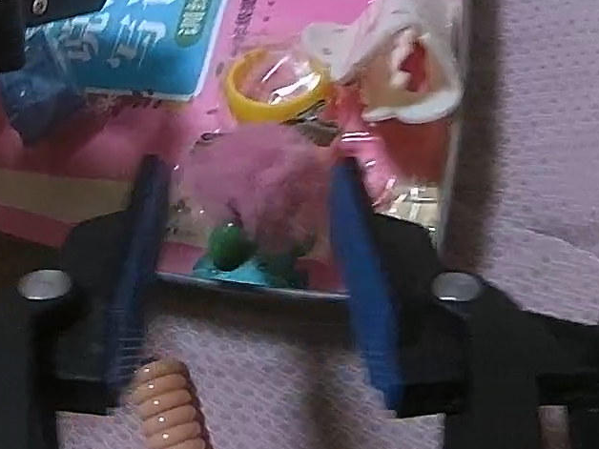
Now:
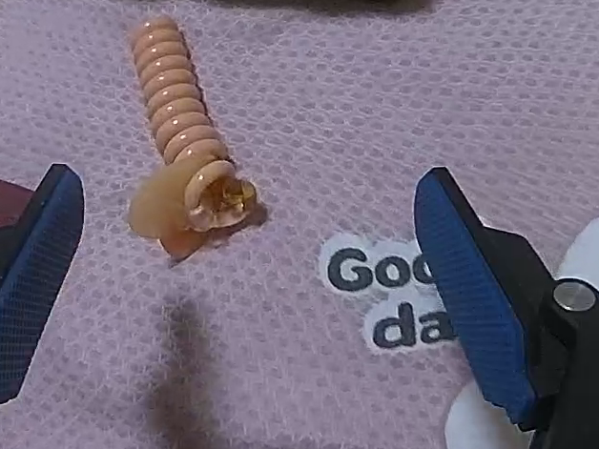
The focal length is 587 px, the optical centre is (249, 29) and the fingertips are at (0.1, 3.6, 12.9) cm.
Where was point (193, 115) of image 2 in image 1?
out of view
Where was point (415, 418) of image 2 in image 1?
out of view
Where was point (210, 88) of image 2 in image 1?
[217, 431]
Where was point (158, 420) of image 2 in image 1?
out of view
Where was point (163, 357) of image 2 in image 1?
out of view
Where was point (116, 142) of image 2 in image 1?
out of view
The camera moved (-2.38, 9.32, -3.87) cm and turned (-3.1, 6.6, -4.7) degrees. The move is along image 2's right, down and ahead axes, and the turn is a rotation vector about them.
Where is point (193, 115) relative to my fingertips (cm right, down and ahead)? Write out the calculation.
Match in image 1: out of view, so can't triangulate
Depth by eye ~ 17.5 cm
Right of the camera = (x - centre x) * depth / focal length = (193 - 249) * 17.5 / 587 = -1.7 cm
Down from the camera = (y - centre y) * depth / focal length = (115 - 29) * 17.5 / 587 = 2.6 cm
Offset = (right, down, depth) - fingertips = (-1.7, 2.6, 17.5) - (0.1, 3.6, 12.9) = (-1.8, -1.0, 4.6) cm
Between the fingers? no
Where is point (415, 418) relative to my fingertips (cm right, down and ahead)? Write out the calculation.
Match in image 1: out of view, so can't triangulate
Depth by eye ~ 12.0 cm
Right of the camera ~ 4.2 cm
Down from the camera ~ 9.8 cm
Offset = (right, down, depth) - fingertips = (4.2, 9.8, 12.0) - (0.1, 3.6, 12.9) = (4.1, 6.2, -0.9) cm
Between the fingers? no
